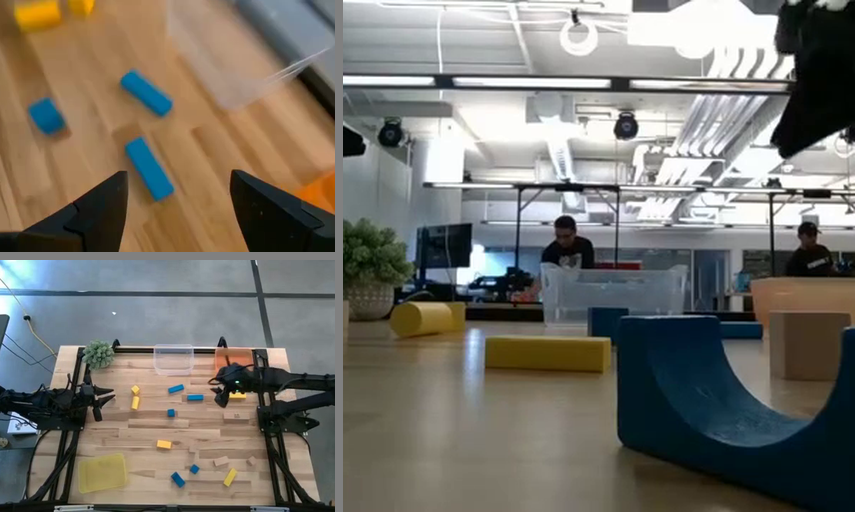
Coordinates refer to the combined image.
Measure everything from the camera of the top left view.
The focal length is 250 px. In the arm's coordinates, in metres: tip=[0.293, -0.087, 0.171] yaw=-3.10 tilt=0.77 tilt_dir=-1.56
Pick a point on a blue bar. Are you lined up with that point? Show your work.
Blue bar: at (150, 167)
Where the gripper would land if it went straight down: (163, 219)
Offset right in the picture ≈ -0.016 m
Offset up in the picture ≈ 0.056 m
Picture right, in the arm's axes = (cos(yaw), sin(yaw)) = (cos(-3.10), sin(-3.10)) = (-0.999, -0.042)
Picture up, in the arm's axes = (-sin(yaw), cos(yaw)) = (0.042, -0.999)
Move = offset right × picture right + offset up × picture up = -0.016 × (-0.999, -0.042) + 0.056 × (0.042, -0.999) = (0.018, -0.055) m
New position = tip + move = (0.293, -0.087) + (0.018, -0.055) = (0.311, -0.142) m
Distance to move = √(0.018² + (-0.055)²) = 0.058 m
Lined up (within 0.02 m)? 0.058 ≥ 0.02, so no
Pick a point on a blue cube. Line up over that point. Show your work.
Blue cube: at (48, 116)
Where the gripper would land if it went straight down: (163, 219)
Offset right in the picture ≈ -0.137 m
Offset up in the picture ≈ 0.112 m
Picture right, in the arm's axes = (cos(yaw), sin(yaw)) = (cos(-3.10), sin(-3.10)) = (-0.999, -0.042)
Picture up, in the arm's axes = (-sin(yaw), cos(yaw)) = (0.042, -0.999)
Move = offset right × picture right + offset up × picture up = -0.137 × (-0.999, -0.042) + 0.112 × (0.042, -0.999) = (0.142, -0.106) m
New position = tip + move = (0.293, -0.087) + (0.142, -0.106) = (0.435, -0.193) m
Distance to move = √(0.142² + (-0.106)²) = 0.177 m
Lined up to begin with (within 0.02 m)? 0.177 ≥ 0.02, so no
